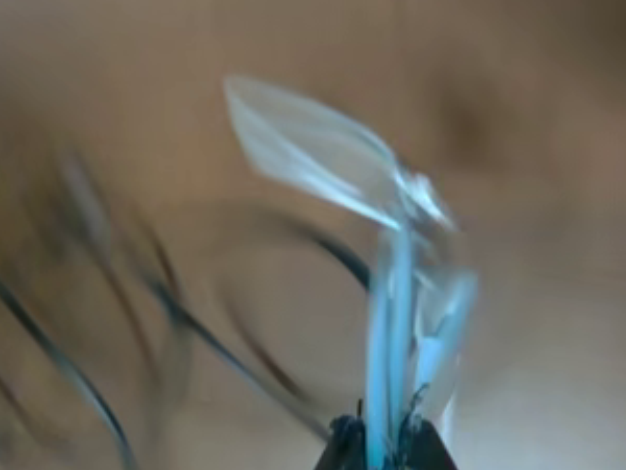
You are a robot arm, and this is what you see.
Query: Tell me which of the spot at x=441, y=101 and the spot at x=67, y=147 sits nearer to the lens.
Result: The spot at x=441, y=101
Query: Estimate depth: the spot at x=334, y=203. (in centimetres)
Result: 34.7 centimetres
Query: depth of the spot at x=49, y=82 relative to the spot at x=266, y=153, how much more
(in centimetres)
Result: 6.3 centimetres
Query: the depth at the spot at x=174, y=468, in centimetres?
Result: 36.0 centimetres
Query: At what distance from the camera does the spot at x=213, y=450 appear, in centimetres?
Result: 35.3 centimetres
